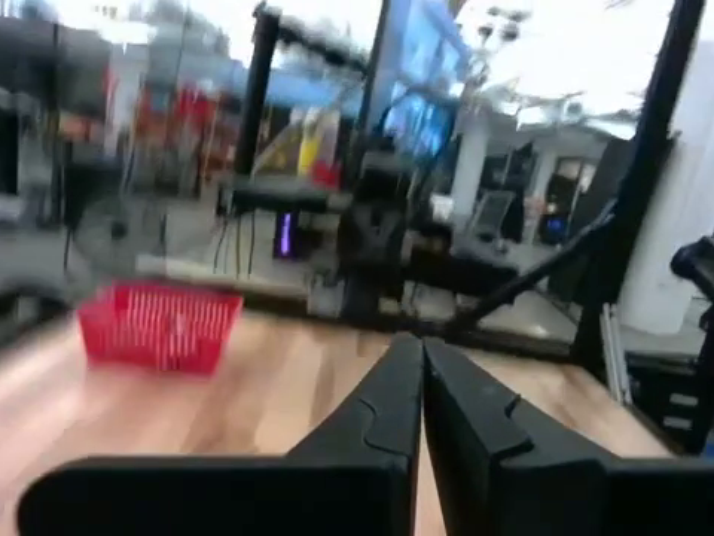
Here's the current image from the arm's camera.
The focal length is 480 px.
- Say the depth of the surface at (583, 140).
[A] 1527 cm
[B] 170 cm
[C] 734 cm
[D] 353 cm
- D
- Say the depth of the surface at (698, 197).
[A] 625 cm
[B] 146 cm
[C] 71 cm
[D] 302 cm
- D
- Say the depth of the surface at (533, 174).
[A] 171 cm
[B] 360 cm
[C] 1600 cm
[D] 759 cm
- B
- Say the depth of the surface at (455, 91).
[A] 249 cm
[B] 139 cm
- B
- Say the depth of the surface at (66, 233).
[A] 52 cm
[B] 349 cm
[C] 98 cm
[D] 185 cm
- B
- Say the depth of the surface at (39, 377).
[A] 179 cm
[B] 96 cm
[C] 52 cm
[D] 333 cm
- C
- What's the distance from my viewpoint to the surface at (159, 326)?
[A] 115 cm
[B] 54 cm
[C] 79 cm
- B
